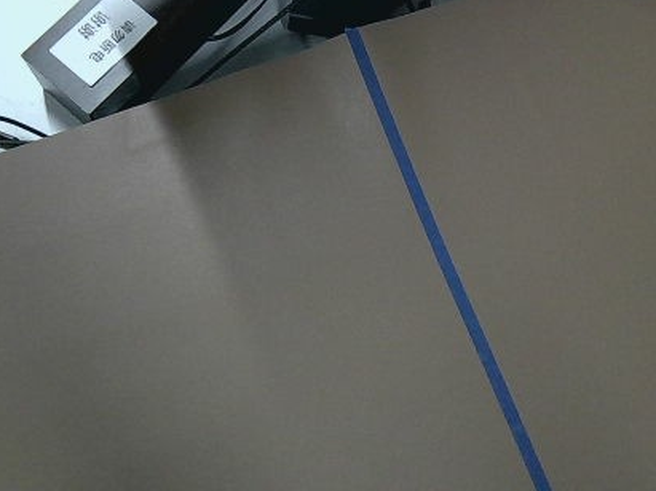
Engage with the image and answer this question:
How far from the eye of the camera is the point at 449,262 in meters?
0.55

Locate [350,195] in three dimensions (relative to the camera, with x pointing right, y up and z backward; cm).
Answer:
(1.7, 3.8, -55.3)

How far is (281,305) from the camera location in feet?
1.75

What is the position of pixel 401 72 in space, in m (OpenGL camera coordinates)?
(0.057, 0.136, -0.577)

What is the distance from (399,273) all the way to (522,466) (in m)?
0.16

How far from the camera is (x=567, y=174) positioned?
0.57 m

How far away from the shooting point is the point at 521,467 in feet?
1.74

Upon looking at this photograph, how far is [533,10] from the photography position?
0.60 m

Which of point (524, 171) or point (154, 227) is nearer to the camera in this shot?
point (154, 227)

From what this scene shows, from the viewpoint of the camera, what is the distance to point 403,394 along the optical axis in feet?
1.74

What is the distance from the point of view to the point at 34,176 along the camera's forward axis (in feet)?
1.74

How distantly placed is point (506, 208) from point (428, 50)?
13.9 centimetres

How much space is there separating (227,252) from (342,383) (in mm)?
124

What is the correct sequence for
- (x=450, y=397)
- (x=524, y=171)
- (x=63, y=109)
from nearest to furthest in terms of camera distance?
1. (x=450, y=397)
2. (x=524, y=171)
3. (x=63, y=109)

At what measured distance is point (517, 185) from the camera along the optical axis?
1.865 feet

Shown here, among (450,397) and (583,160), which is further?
(583,160)

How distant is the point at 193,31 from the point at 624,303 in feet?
1.31

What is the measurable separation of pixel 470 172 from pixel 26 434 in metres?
0.37

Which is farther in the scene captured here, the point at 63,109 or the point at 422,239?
the point at 63,109

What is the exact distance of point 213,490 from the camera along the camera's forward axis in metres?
0.50

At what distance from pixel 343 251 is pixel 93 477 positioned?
9.22 inches

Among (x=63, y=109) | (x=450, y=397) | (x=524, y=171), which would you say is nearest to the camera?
(x=450, y=397)

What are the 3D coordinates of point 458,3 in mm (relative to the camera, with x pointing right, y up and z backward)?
(105, 195, -593)
